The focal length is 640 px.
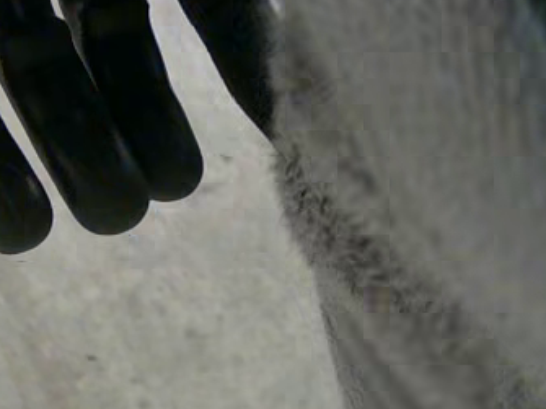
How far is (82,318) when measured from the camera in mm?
696

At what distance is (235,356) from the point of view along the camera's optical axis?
0.79 m

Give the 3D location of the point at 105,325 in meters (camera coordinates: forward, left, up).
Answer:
(0.708, 0.192, -0.138)

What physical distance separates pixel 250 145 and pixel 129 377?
375 mm

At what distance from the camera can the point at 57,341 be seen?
67.2 centimetres

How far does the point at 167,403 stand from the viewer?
0.71m

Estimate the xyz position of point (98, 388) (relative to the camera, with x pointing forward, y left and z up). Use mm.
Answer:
(679, 192, -204)

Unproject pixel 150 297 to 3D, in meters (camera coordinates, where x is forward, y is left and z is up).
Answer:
(0.752, 0.147, -0.111)

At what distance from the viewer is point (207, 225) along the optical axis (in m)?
0.83

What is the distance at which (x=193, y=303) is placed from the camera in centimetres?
78.0

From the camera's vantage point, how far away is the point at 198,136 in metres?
0.88

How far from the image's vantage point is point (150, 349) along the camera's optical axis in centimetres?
72.8

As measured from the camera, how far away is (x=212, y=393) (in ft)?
2.46
